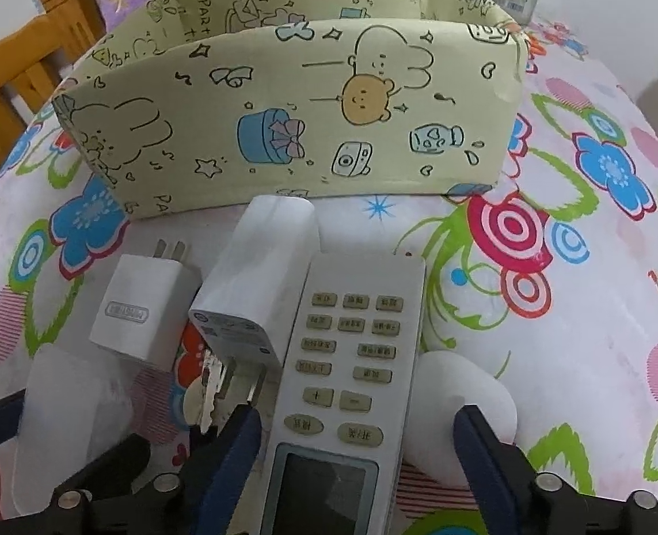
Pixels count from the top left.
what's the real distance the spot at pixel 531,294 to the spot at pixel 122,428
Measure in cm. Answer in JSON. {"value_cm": 19.6}
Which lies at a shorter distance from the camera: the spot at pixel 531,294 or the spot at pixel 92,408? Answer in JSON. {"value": "spot at pixel 92,408"}
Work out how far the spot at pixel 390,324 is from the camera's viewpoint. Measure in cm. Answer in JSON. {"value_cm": 11.3}
